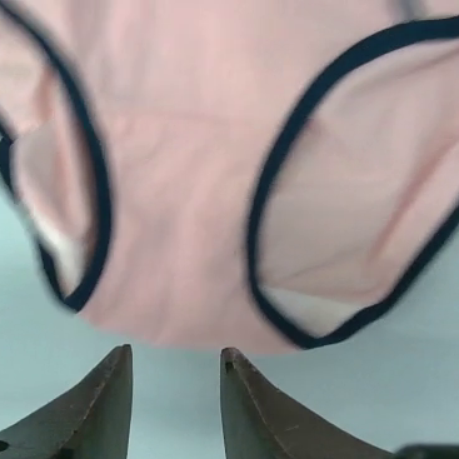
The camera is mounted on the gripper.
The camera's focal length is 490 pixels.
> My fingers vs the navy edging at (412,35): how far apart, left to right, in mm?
It's 91mm to the right.
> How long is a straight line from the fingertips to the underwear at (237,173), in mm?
I estimate 85mm.
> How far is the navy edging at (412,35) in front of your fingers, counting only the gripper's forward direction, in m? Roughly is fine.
Roughly 0.11m.
